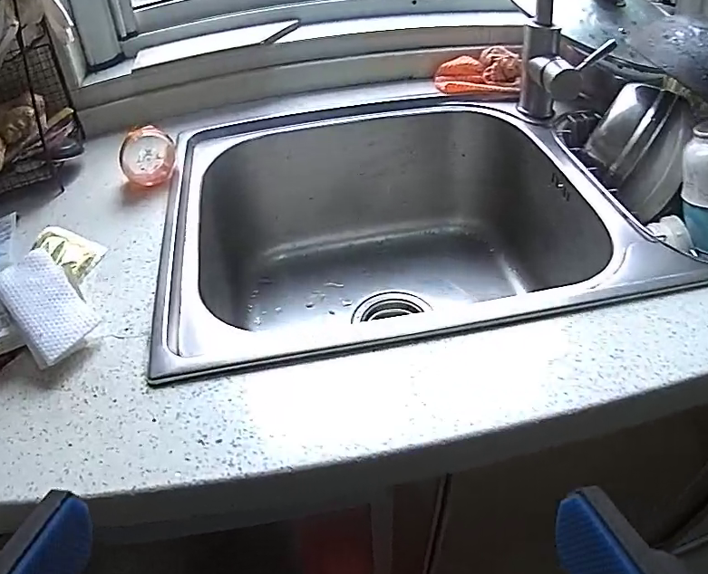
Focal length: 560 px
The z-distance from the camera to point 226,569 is 451mm.
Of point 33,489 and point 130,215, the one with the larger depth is point 130,215.
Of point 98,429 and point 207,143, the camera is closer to point 98,429.
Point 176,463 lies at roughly 320mm from the camera.
